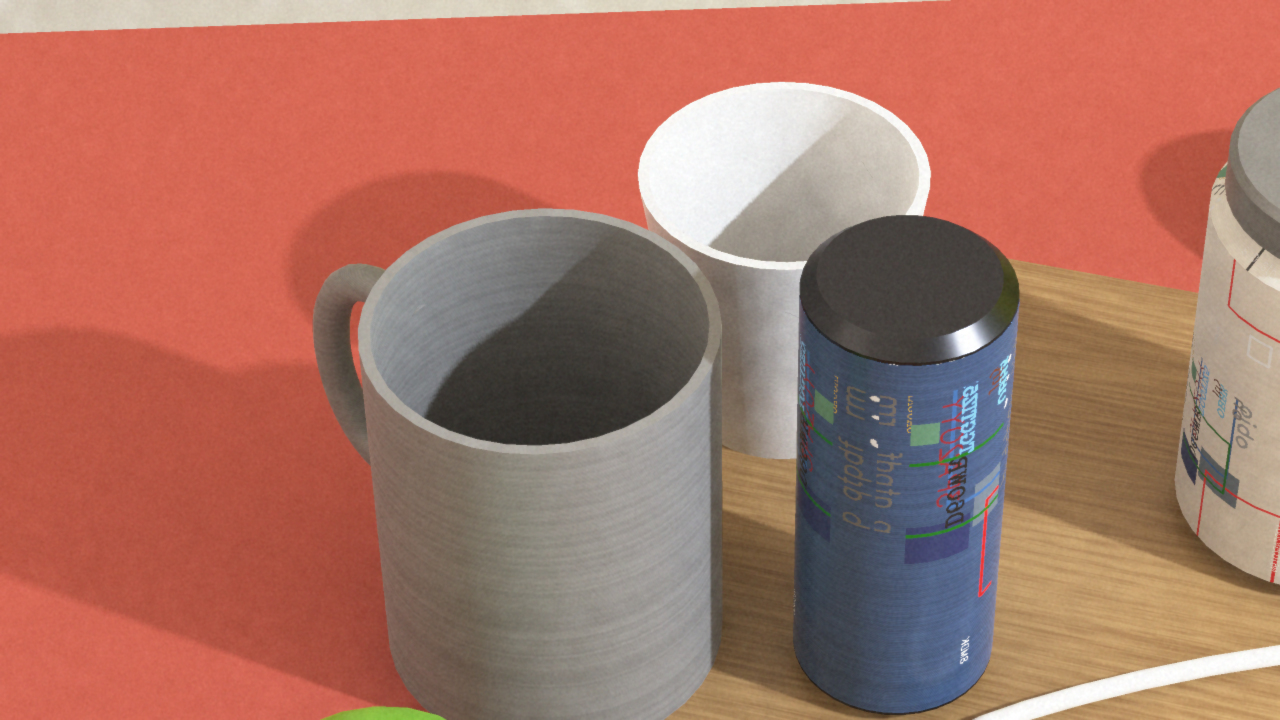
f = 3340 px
| the cup @ (773, 208) z-depth | 962 mm |
| the mug @ (542, 529) camera depth | 814 mm |
| true distance the can @ (901, 460) to the mug @ (542, 529) | 89 mm |
| distance the point at (611, 472) to the cup @ (773, 208) | 177 mm |
| farthest of the can @ (901, 460) and the point at (995, 225) | The point at (995, 225) |
| depth of the point at (611, 472) | 806 mm |
| the point at (397, 590) depth (from camera) | 861 mm |
| viewer distance to the point at (102, 234) | 1026 mm |
